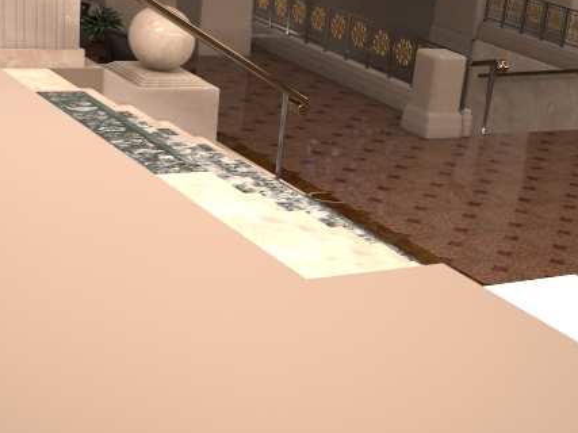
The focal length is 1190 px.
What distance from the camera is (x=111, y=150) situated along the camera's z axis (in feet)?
22.6

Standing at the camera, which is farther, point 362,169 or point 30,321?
point 362,169

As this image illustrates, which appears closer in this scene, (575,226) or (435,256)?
(435,256)

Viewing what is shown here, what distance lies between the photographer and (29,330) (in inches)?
176

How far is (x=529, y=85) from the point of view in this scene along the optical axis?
17507 mm

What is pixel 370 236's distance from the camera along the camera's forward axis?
8.06 m

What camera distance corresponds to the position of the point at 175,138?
27.3 feet

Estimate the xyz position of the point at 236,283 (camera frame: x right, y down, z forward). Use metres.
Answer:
(-0.22, 0.29, 5.14)

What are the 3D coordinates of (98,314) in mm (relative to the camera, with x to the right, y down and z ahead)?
(-737, 384, 4685)

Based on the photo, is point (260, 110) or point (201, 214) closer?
point (201, 214)

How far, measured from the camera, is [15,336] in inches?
174

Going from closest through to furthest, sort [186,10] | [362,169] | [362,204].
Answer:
[362,204] < [362,169] < [186,10]

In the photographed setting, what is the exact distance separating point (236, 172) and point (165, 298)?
286 cm

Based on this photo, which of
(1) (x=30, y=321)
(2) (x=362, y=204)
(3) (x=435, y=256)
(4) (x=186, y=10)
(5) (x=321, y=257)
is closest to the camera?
(1) (x=30, y=321)

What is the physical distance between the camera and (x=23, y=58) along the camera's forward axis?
8593 millimetres

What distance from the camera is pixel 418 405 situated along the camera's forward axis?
4.19 meters

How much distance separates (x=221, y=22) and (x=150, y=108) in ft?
19.0

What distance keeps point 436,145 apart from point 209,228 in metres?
6.43

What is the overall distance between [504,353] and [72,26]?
16.4 ft

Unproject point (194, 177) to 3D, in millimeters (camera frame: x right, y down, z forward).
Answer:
(-504, -198, 6564)

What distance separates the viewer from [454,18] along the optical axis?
1888 centimetres

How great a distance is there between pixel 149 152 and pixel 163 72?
8.78 feet

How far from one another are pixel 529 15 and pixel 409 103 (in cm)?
536
